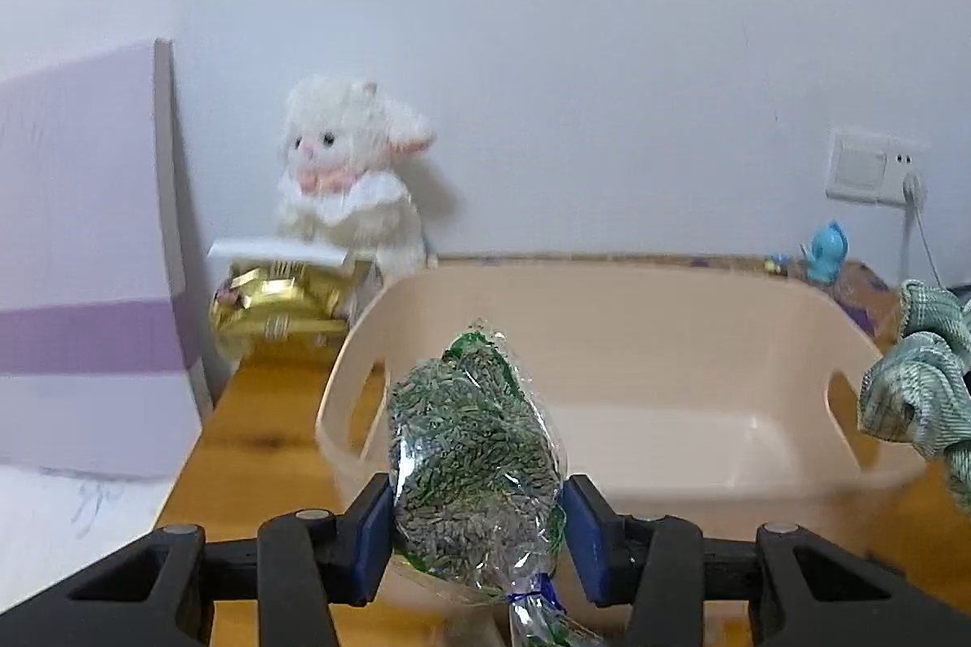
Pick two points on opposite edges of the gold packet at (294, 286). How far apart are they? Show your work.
True size ≈ 9.8 cm
Edges: (293, 358), (296, 243)
Size in pixels = √((296 - 293)² + (358 - 243)²) = 115 px
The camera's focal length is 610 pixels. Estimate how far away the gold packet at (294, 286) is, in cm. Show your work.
Distance = focal length × true size / size in pixels = 610 × 9.8 / 115 = 52.0 cm
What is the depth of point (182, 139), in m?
0.623
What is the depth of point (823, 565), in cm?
8.3
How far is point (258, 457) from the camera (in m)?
0.413
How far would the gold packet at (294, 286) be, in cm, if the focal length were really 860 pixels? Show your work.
Distance = focal length × true size / size in pixels = 860 × 9.8 / 115 = 73.3 cm
